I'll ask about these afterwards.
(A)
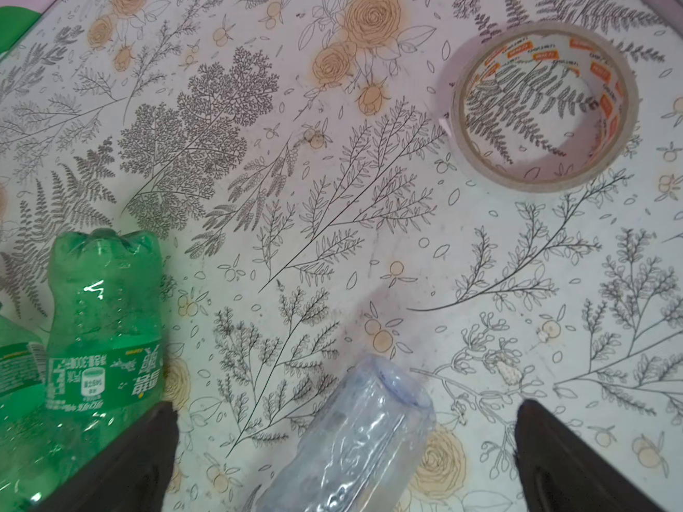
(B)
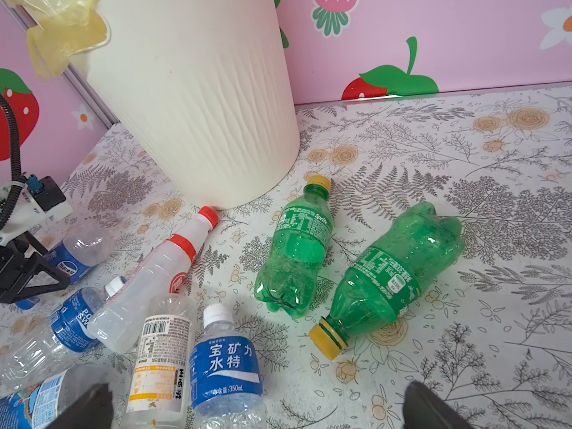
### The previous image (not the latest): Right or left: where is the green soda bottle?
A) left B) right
A

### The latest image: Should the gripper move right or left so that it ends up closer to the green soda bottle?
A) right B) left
A

